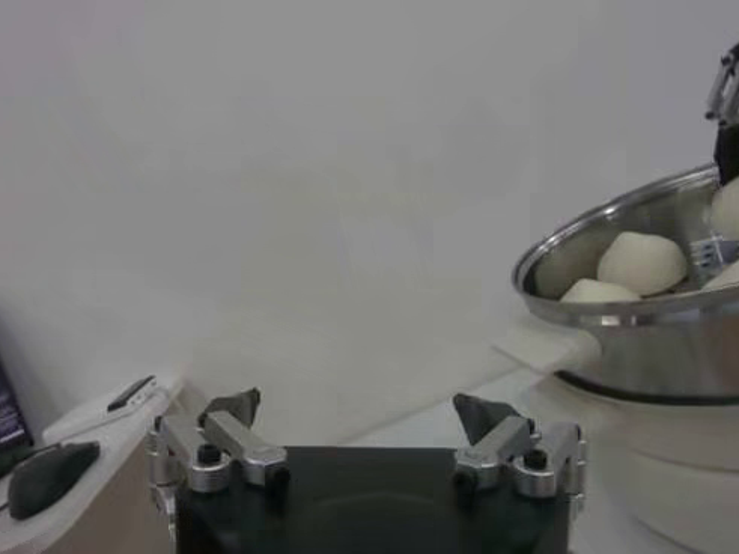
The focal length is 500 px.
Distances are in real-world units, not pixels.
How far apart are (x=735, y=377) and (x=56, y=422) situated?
0.851m

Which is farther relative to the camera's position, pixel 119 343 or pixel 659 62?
pixel 119 343

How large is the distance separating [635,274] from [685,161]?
31.6 centimetres

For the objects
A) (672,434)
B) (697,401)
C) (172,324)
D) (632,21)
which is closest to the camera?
(697,401)

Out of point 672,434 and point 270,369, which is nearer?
point 672,434

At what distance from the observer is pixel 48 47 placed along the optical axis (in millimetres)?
645

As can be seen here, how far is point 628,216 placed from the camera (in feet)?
1.669

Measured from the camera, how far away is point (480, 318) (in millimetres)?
726

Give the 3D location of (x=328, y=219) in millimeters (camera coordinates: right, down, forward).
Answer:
(-58, -81, 695)

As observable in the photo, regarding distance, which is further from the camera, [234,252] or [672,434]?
[234,252]

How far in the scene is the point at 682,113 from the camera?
0.661 m

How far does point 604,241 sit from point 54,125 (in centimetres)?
71.7

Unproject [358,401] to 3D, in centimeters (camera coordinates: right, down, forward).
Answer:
(-1.7, 18.8, 75.0)

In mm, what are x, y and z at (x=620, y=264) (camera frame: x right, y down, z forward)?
(231, -12, 470)

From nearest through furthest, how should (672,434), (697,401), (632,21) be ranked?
(697,401)
(672,434)
(632,21)

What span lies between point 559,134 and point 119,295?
66.1cm

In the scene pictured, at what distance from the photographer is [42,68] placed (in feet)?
2.136

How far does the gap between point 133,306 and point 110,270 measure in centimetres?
6.2

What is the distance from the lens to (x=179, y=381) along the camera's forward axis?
2.372 ft

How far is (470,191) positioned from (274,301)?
31.7 centimetres

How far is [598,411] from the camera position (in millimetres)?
371

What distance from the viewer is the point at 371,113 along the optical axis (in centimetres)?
66.6

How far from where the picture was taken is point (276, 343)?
731mm
